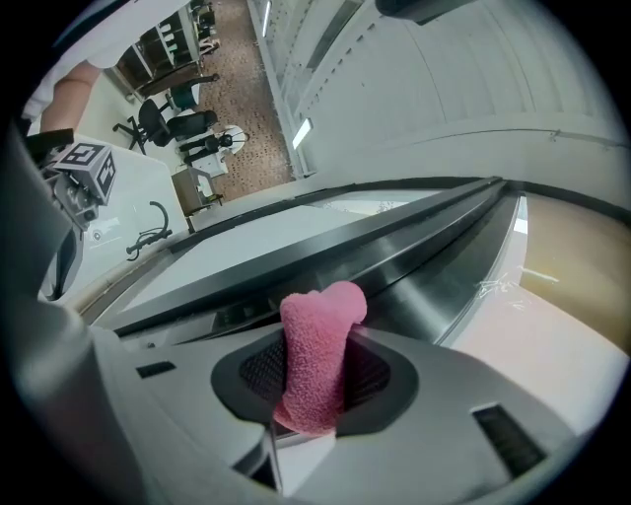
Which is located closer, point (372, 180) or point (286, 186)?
point (372, 180)

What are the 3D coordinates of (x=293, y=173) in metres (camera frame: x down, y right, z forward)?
(-1.950, -0.600, 3.583)

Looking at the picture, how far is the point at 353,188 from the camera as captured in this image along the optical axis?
6.323 ft

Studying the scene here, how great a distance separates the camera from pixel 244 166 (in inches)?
123.08

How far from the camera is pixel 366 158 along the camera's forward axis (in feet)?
5.264

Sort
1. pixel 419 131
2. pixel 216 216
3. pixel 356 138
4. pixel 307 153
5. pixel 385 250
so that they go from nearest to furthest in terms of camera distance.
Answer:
pixel 385 250
pixel 419 131
pixel 356 138
pixel 216 216
pixel 307 153

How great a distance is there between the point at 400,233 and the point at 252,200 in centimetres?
263.1

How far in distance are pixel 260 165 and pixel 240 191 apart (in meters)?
0.826

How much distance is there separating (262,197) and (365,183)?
5.545ft

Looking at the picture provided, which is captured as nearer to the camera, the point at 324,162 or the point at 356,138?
the point at 356,138

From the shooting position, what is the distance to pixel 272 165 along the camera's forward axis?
3348 millimetres

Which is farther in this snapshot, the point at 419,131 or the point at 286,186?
the point at 286,186

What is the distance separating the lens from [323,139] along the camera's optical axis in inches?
91.10

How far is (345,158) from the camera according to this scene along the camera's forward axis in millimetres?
1980

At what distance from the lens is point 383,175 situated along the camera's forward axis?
1.477 m

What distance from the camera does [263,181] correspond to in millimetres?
3411

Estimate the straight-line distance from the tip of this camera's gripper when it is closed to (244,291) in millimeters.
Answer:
79

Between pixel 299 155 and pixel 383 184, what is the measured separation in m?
2.563

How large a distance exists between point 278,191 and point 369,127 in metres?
1.747

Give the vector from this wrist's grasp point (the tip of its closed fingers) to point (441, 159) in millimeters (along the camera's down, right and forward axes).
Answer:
(-736, 956, 732)

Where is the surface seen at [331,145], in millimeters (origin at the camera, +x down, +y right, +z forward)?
(-1712, 250, 2181)

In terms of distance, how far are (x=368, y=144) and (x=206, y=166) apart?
10.754 ft

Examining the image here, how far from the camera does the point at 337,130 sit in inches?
73.69

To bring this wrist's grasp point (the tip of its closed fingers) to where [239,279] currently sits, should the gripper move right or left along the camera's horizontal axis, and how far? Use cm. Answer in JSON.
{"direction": "left", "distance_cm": 7.6}

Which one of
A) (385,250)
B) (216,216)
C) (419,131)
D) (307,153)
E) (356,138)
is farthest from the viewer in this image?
(307,153)

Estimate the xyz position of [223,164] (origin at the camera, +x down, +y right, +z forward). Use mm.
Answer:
(-1921, -2116, 2803)
